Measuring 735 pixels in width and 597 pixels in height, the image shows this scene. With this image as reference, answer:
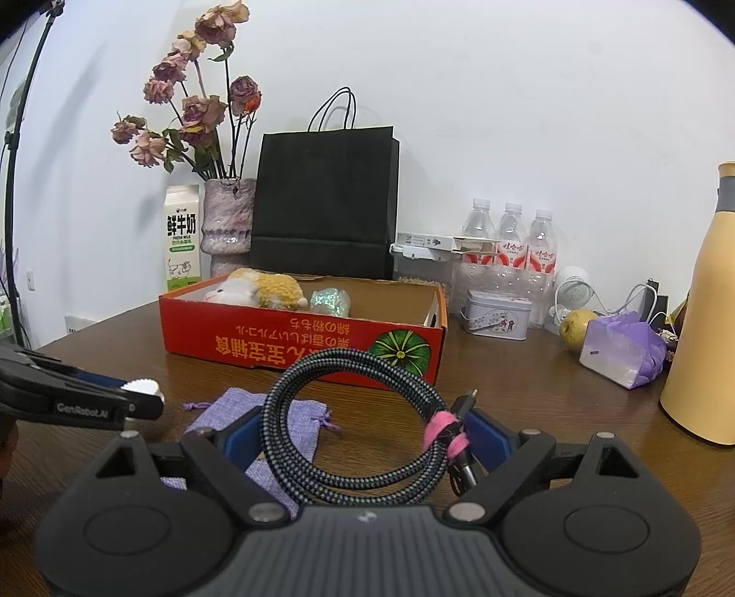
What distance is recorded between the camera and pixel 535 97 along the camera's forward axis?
500 mm

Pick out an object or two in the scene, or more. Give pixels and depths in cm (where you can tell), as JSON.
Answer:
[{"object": "pear", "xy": [576, 329], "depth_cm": 44.8}, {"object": "purple bag", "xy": [624, 348], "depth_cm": 35.3}, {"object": "coiled black braided cable", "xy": [359, 413]}, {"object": "tin", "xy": [498, 315], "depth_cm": 51.0}, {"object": "yellow thermos", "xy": [703, 321]}]

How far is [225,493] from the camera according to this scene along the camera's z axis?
5.9 centimetres

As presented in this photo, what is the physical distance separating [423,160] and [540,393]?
475 mm

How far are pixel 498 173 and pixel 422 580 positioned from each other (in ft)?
2.198

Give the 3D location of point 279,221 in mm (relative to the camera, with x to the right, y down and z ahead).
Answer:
(-160, -193, 568)

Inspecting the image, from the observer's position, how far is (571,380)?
1.227ft

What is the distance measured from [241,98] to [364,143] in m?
0.224

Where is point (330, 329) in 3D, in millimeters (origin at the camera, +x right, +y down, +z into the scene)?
(-36, -1, 319)

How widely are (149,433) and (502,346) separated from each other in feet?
1.508

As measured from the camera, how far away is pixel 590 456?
2.74 inches

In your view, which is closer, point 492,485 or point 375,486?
point 492,485

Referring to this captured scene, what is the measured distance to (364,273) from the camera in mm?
558

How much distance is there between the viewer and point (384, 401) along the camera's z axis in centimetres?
31.1

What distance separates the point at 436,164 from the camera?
1.929 ft

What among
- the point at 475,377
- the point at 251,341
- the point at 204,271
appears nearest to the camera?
the point at 251,341

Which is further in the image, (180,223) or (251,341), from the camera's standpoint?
(180,223)

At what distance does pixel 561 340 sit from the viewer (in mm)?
528
